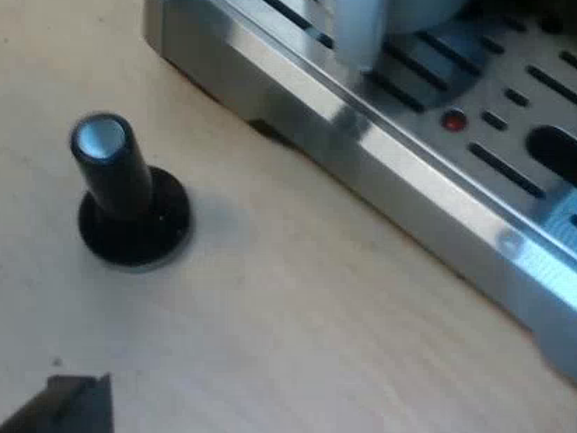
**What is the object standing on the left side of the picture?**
It is a black coffee tamper with a round base and a shiny top on its handle.

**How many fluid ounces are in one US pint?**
16 fluid ounces

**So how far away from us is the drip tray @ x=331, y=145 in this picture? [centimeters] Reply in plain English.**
Maybe 36.5 cm.

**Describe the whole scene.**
A black tamper stands on a light wood-look surface beside a metal espresso machine. The machine's slotted drip tray fills the upper right, with part of a pale object above it. A dark shape pokes in at the bottom left corner.

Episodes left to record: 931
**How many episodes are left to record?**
931 episodes

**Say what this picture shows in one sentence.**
The picture shows a black tamper on a light surface next to the slotted metal tray of a coffee machine.

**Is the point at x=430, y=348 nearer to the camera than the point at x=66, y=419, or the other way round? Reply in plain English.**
The point at x=66, y=419, it seems.

